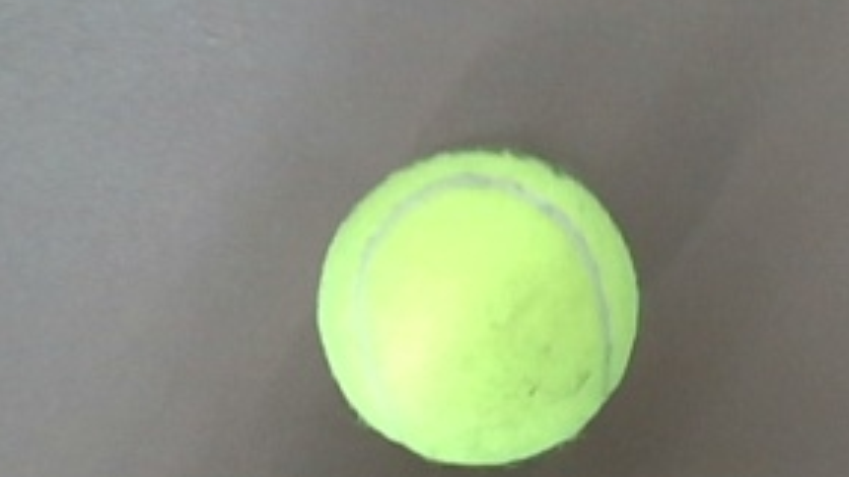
**Ignore everything else; how wide is the tennis ball? Tell me briefly.**
66 mm or so.

